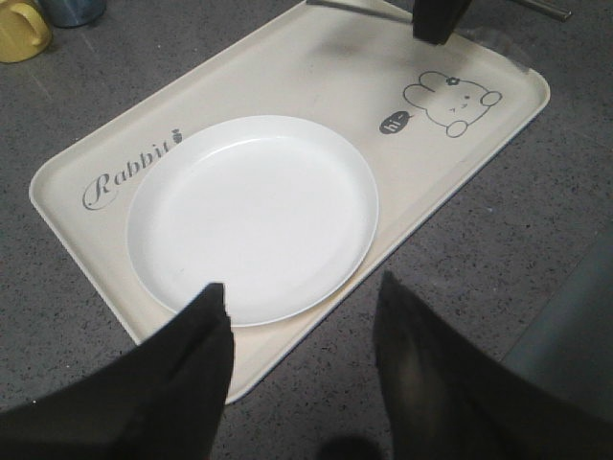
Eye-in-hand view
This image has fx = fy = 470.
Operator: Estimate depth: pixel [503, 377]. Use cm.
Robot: 7.7 cm
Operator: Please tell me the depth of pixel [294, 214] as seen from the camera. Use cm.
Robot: 35.6 cm
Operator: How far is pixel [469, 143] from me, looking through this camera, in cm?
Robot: 38.0 cm
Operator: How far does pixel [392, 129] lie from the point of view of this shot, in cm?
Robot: 39.7 cm
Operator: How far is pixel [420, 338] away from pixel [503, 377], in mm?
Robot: 17 mm
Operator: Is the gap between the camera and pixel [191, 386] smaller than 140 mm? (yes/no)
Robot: yes
